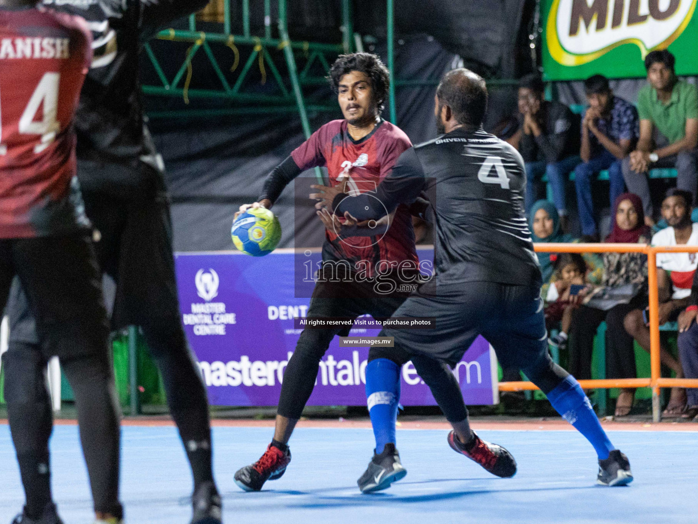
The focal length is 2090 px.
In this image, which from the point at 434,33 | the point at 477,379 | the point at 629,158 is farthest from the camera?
the point at 434,33

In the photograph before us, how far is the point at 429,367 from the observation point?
9.83m

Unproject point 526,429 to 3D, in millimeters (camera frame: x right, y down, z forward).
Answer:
(1308, 1231, 15318)

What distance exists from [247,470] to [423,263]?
669cm

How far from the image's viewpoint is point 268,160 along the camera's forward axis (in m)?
24.0

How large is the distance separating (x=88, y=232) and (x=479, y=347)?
10.4 metres

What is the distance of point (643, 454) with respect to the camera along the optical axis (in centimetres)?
1198

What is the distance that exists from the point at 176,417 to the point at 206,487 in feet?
0.87

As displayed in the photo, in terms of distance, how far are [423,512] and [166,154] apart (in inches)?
667

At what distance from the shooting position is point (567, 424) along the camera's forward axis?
15760mm

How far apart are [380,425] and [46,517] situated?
2.71 m

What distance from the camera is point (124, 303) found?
692cm

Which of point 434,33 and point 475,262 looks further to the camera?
point 434,33

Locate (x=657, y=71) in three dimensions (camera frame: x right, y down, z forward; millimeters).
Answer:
(2902, -1788, 19604)

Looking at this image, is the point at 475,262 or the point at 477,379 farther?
the point at 477,379

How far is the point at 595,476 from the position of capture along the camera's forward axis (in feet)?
33.6

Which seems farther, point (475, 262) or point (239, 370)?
point (239, 370)

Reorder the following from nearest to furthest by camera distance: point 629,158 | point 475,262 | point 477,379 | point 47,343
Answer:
point 47,343, point 475,262, point 477,379, point 629,158

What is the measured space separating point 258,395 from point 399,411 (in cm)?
118

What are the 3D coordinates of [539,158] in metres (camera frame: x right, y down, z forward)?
(1.90, -1.03, 20.81)

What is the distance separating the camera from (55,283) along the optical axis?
20.4 feet

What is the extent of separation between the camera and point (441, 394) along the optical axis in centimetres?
994

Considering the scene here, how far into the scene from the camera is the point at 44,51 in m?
6.13
